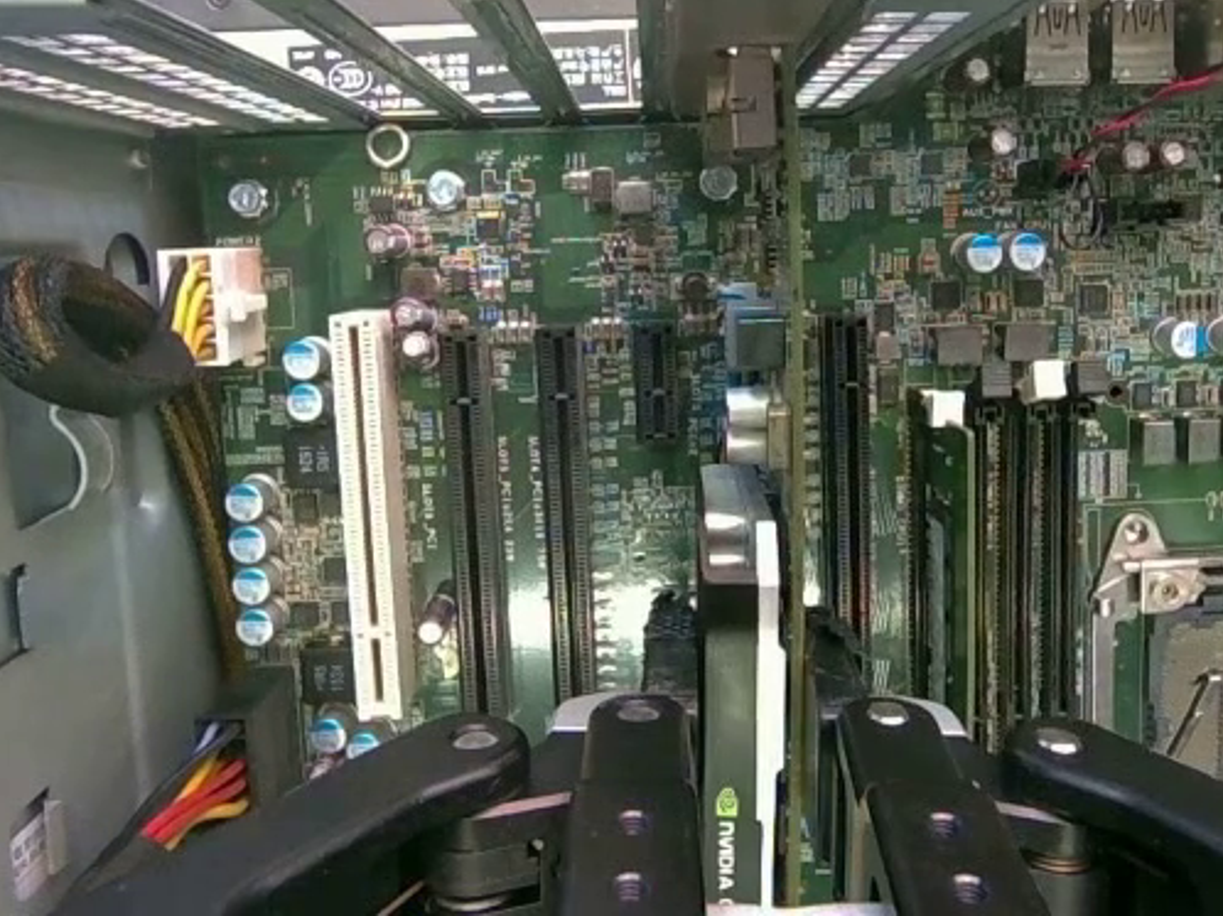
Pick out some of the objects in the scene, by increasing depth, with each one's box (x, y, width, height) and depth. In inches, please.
- white power connector: [157, 246, 111, 120]; 7.3 in
- white expansion slot: [329, 309, 86, 411]; 7.9 in
- black expansion slot: [818, 314, 54, 329]; 8.2 in
- black expansion slot: [629, 322, 51, 120]; 8.2 in
- black expansion slot: [440, 329, 71, 386]; 8.2 in
- black expansion slot: [535, 327, 59, 375]; 8.3 in
- black expansion slot: [906, 390, 42, 310]; 8.5 in
- black expansion slot: [973, 405, 49, 346]; 8.6 in

